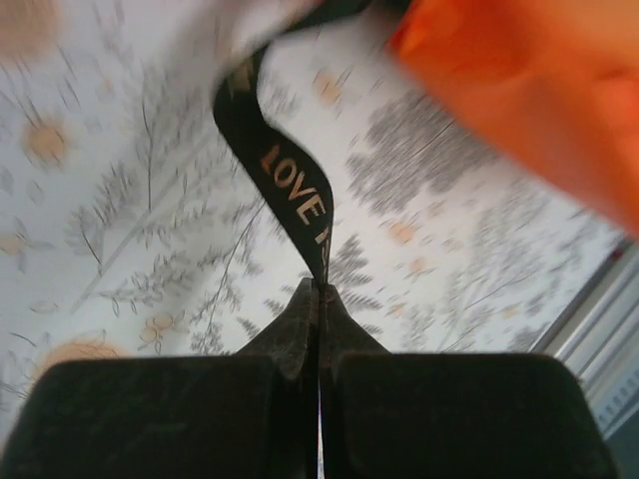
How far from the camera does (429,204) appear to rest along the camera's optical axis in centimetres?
24.7

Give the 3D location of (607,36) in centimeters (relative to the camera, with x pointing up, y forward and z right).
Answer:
(7.1, 13.6, 10.2)

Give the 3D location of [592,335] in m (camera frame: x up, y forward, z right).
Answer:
(-0.083, 0.337, 0.242)

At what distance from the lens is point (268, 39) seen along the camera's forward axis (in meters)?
0.192

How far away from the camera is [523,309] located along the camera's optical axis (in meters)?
0.300

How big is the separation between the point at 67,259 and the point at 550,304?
1.091ft

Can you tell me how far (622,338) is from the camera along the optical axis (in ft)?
1.161

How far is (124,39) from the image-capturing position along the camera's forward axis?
172 mm

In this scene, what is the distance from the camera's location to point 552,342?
12.65 inches

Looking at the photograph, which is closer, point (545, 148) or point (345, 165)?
point (545, 148)

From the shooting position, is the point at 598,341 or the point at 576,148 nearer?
the point at 576,148

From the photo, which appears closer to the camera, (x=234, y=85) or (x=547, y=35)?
(x=547, y=35)

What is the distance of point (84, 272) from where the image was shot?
0.620 ft

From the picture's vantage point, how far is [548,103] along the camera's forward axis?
0.155 m

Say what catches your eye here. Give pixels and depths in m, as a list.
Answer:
- black ribbon [290,191]: 0.153 m

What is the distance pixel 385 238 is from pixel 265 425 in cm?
21.0

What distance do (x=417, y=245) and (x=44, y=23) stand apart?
22.1 centimetres

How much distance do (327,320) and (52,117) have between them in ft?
0.510
